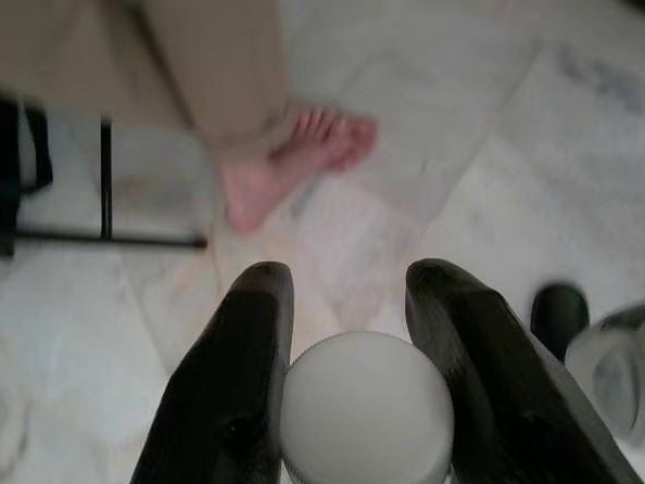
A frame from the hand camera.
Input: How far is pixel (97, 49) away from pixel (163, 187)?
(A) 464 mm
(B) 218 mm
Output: A
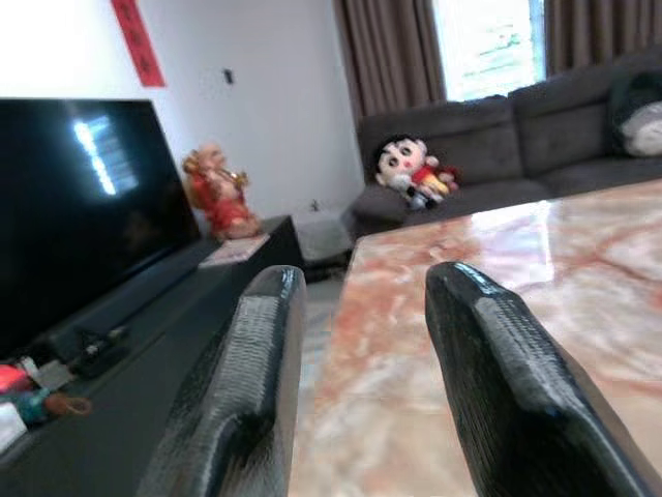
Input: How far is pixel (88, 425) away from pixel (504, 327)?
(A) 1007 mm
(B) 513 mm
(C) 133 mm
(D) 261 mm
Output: A
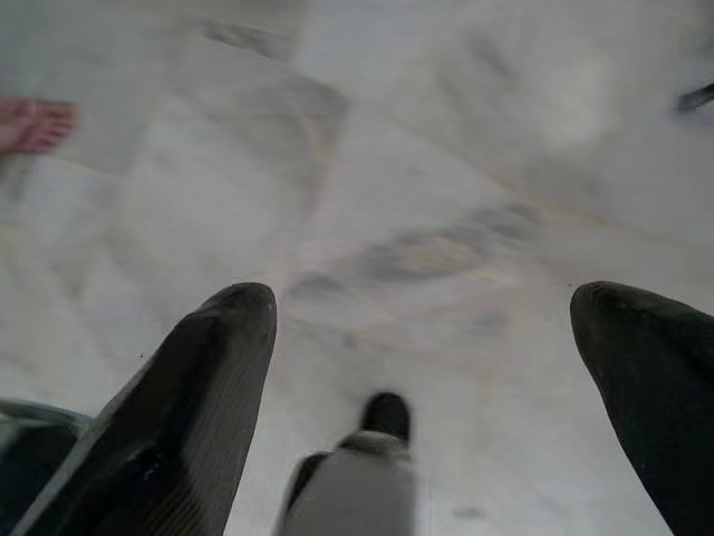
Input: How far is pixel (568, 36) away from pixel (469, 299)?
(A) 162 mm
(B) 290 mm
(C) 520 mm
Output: C
